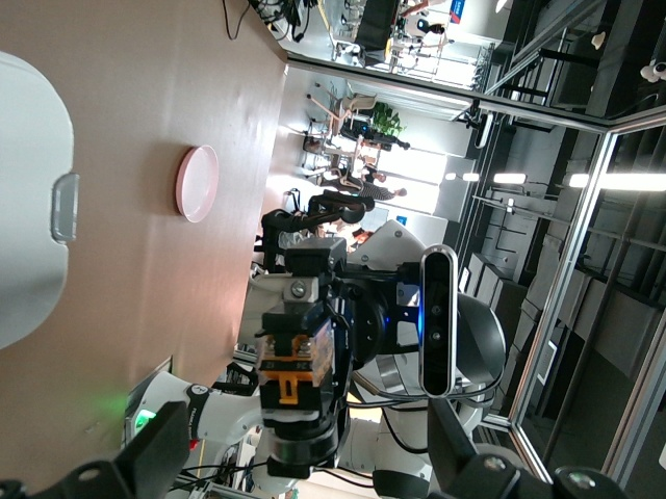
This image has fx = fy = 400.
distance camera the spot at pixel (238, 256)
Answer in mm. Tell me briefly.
Measured from the camera, the spot at pixel (238, 256) is 1449 millimeters away.
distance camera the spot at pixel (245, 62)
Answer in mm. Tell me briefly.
Measured from the camera, the spot at pixel (245, 62) is 1105 millimeters away.
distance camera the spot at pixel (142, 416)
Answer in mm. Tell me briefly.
Measured from the camera, the spot at pixel (142, 416) is 896 millimeters away.
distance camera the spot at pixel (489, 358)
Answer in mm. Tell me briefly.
Measured from the camera, the spot at pixel (489, 358) is 444 millimeters away.
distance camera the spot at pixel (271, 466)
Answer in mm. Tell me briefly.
Measured from the camera, the spot at pixel (271, 466) is 326 millimeters away.
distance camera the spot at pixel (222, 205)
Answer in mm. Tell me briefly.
Measured from the camera, the spot at pixel (222, 205) is 1176 millimeters away.
